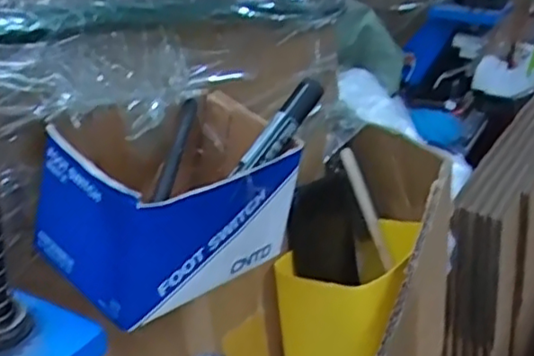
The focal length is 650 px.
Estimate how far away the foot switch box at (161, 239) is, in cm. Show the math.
Endpoints: (37, 207), (291, 207)
Actual span ≈ 13.8 cm
Span in the image = 291 − 37 = 254 px
Depth = focal length × actual span ÷ span in the image = 650 × 13.8 ÷ 254 = 35.3 cm
